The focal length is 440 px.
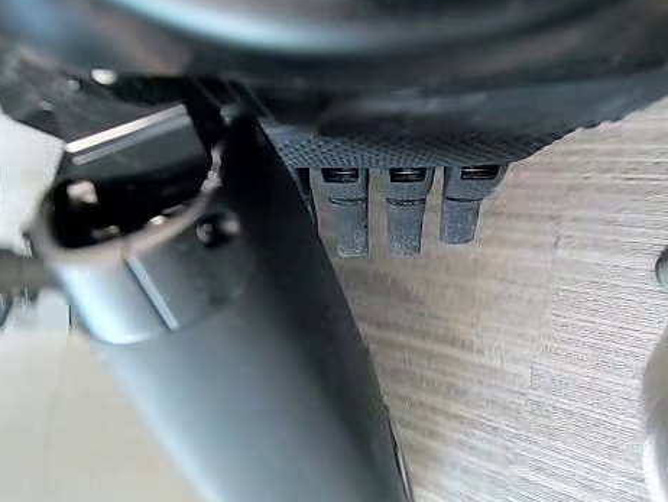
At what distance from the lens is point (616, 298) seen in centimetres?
53.4

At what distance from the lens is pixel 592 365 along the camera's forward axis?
0.545 meters

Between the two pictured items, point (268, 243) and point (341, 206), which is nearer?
point (268, 243)

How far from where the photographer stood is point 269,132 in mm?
71

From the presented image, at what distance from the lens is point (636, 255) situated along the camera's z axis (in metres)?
0.523

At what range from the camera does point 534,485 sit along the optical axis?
0.577 metres

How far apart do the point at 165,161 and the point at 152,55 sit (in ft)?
0.038

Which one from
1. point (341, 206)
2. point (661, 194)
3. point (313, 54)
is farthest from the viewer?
point (661, 194)

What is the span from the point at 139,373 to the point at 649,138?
2.124 ft

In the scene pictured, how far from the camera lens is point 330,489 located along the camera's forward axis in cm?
6.8

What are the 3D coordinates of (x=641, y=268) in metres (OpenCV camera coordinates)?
(0.386, 0.021, 0.520)

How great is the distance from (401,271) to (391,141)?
0.671m

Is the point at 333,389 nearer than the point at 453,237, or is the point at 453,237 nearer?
the point at 333,389

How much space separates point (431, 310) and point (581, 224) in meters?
0.254

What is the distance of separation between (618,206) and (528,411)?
0.306m

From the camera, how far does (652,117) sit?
52.6 centimetres

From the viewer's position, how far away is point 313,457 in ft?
0.211

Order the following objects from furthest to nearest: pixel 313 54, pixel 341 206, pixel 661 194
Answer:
pixel 661 194
pixel 341 206
pixel 313 54

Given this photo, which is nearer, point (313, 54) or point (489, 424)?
point (313, 54)

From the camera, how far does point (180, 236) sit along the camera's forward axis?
1.88 inches

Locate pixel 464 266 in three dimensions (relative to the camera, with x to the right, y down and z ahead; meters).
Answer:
(0.202, 0.024, 0.665)

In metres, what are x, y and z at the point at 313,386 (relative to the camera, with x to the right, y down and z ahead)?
(-0.003, 0.019, 0.062)

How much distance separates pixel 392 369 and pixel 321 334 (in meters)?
0.702
